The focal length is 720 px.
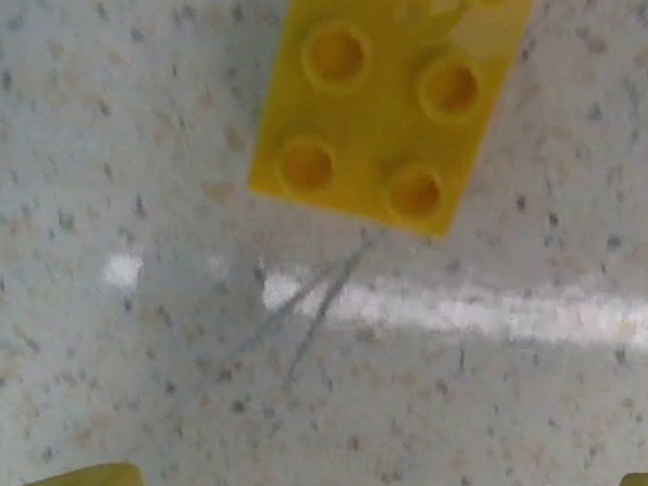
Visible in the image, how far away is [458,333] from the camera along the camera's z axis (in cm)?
14.0

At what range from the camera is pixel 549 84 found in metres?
0.12

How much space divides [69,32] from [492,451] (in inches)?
4.57

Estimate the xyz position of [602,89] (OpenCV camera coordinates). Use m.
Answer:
(0.047, -0.026, 0.119)

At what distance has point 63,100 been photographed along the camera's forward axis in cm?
12.1

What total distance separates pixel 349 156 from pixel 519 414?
7.6cm

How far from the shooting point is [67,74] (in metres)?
0.12

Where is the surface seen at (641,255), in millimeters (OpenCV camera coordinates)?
(60, 2, 133)

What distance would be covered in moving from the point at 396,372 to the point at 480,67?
6.9cm

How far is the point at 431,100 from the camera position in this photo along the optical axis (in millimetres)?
99

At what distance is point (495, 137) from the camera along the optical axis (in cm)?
12.3

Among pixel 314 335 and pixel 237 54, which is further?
pixel 314 335

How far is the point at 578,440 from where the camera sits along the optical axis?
0.15 m

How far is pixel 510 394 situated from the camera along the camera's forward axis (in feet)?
0.48

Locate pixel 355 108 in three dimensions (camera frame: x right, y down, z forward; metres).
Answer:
(0.005, -0.019, 0.101)

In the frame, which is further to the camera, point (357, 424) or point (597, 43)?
point (357, 424)

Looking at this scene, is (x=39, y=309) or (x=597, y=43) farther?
(x=39, y=309)

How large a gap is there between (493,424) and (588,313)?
32 mm

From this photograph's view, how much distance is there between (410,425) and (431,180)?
0.07 meters

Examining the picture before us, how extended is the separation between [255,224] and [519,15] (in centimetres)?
5.9

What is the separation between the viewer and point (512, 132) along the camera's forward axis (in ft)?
0.40
